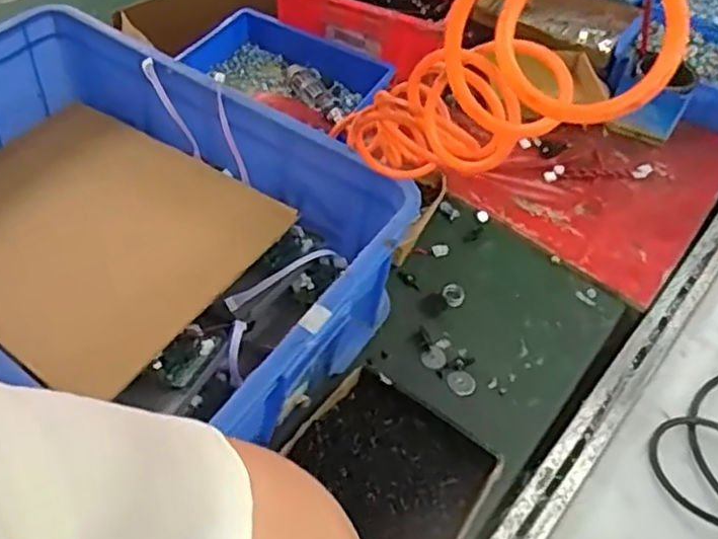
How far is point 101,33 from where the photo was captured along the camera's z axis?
862 mm

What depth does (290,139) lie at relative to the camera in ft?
2.571

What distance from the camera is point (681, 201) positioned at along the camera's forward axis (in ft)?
3.435

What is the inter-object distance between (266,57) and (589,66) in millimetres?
531

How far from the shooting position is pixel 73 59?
889 mm

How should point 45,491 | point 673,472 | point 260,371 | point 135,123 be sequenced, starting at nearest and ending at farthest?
point 45,491 → point 260,371 → point 673,472 → point 135,123

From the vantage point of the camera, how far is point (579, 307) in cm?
91.4

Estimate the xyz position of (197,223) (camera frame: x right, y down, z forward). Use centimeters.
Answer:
(-18.6, -5.4, 77.8)

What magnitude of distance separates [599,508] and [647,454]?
90 millimetres

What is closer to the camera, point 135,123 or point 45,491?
point 45,491

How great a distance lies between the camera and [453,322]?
2.852 ft

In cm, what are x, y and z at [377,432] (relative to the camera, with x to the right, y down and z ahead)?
(1.4, 16.0, 73.4)

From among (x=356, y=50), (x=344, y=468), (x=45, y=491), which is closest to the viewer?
(x=45, y=491)

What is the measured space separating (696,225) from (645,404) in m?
0.315

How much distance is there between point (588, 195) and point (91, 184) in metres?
0.684

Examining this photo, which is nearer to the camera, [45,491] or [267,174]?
[45,491]

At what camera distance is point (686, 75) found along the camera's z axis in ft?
3.406

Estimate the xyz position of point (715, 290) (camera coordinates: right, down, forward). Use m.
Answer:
(0.452, 0.019, 0.965)

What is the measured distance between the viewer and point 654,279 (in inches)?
37.55

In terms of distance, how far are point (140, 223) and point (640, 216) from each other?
684 millimetres

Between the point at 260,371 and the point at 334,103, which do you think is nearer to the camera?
the point at 260,371

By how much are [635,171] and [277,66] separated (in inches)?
22.38

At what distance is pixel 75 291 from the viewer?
2.323 ft
